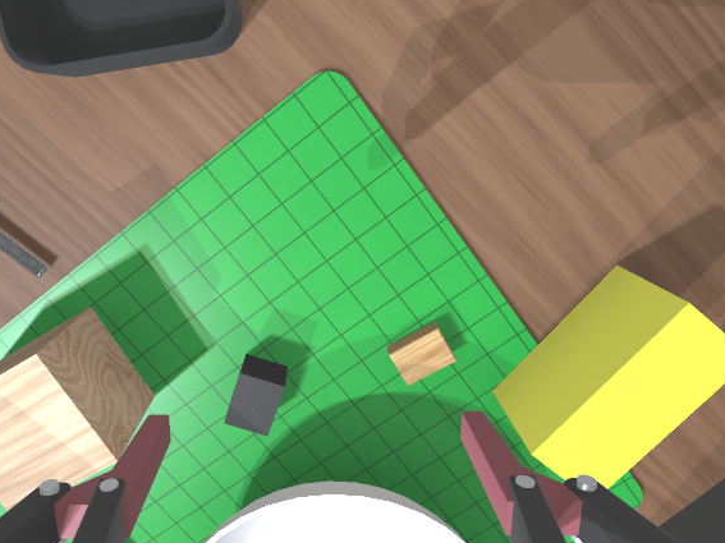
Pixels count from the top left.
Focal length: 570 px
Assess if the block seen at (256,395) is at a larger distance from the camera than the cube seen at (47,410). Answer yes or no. yes
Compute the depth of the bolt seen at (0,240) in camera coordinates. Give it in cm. 28.0 centimetres
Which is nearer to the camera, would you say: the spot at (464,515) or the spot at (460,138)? the spot at (460,138)
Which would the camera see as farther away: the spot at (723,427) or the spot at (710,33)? the spot at (723,427)
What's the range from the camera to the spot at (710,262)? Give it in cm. 32.4 centimetres
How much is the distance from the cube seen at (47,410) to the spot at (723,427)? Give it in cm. 36.7 centimetres
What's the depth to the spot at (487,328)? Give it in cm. 32.2 centimetres
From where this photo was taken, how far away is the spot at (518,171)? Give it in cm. 30.2 centimetres
